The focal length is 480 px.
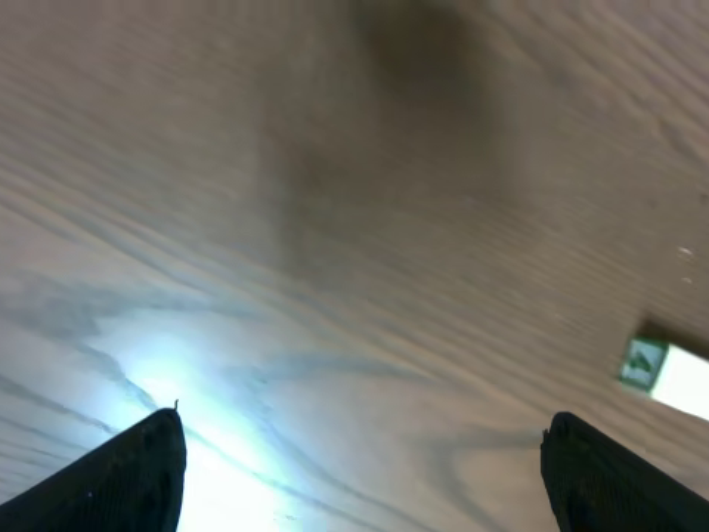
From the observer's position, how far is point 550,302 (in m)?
0.273

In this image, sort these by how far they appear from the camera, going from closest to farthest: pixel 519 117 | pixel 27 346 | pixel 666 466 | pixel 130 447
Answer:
pixel 130 447 → pixel 27 346 → pixel 519 117 → pixel 666 466

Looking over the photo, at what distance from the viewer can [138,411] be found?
239 mm

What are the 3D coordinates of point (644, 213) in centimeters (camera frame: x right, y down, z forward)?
(17.3, -3.1, 28.1)

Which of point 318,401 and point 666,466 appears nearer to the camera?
point 318,401

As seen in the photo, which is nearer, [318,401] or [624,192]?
[318,401]

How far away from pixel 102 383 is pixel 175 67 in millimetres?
159

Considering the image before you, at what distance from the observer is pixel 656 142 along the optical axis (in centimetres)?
28.0

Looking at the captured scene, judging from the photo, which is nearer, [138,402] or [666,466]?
[138,402]

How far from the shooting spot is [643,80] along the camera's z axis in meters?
0.277

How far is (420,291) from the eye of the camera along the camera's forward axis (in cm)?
26.0

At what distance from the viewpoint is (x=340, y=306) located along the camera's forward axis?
0.254 m

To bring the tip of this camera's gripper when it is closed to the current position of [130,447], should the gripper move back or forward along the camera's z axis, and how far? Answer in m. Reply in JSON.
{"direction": "back", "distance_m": 0.019}

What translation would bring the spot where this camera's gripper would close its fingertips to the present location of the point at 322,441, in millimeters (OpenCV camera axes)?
(-18, 59, 160)

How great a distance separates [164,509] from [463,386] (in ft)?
0.671

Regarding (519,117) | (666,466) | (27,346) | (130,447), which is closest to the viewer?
(130,447)

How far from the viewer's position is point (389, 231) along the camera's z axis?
256 millimetres

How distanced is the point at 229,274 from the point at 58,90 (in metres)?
0.117

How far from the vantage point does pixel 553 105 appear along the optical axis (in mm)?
269

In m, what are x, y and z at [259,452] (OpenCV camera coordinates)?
(-0.049, 0.097, 0.250)

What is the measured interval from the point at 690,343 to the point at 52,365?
1.176ft

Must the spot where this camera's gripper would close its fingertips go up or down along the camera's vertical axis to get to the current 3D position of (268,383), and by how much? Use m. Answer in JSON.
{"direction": "down", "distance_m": 0.027}

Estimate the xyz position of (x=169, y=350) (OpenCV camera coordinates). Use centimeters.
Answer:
(-9.2, 4.2, 24.1)

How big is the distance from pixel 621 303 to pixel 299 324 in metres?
0.190

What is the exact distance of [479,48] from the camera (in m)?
0.260

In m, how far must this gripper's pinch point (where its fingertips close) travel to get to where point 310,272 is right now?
0.160

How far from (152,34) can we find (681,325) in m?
0.339
